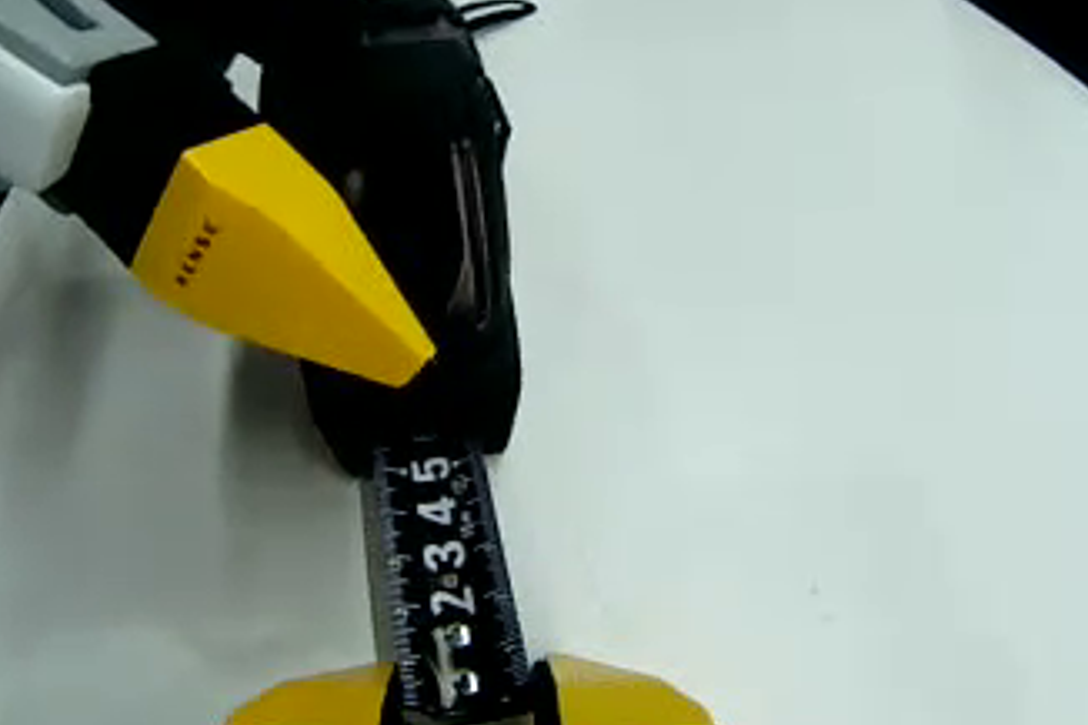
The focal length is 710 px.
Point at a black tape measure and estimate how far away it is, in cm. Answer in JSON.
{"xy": [445, 599], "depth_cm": 11.9}
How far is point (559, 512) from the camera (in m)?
0.147
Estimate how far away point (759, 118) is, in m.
0.246
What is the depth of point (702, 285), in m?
0.189
